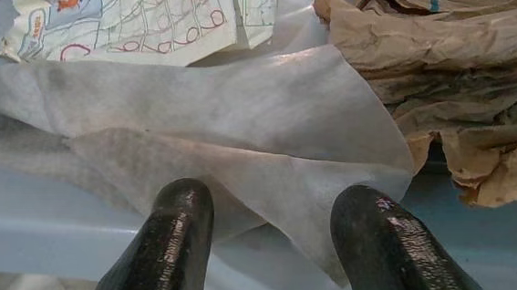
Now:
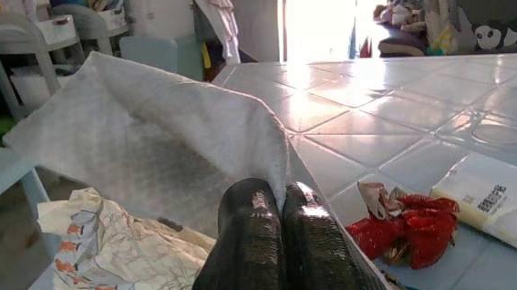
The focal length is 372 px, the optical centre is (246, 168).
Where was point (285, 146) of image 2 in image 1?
moved
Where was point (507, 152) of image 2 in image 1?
out of view
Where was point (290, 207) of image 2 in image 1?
on the gripper
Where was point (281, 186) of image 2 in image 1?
moved
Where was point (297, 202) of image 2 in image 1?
on the gripper
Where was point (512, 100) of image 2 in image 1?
out of view
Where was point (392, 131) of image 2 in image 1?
out of view
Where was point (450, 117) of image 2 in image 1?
out of view
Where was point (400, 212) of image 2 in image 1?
out of view
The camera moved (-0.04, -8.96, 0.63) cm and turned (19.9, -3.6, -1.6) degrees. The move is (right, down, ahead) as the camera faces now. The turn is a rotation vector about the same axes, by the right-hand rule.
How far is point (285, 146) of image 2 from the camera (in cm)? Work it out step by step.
Match in image 1: it moved, so can't triangulate
Depth by eye ≈ 9.5 cm
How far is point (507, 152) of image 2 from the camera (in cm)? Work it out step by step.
Match in image 1: out of view, so can't triangulate
Depth by eye ≈ 36.6 cm
